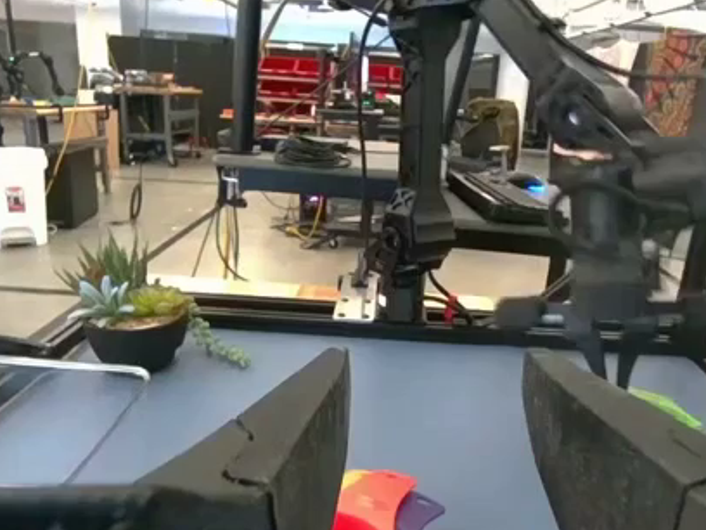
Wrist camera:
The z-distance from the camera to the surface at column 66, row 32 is 481.0 centimeters.
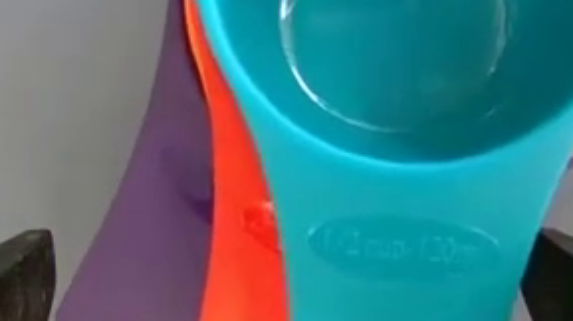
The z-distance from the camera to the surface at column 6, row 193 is 17.0 centimeters.
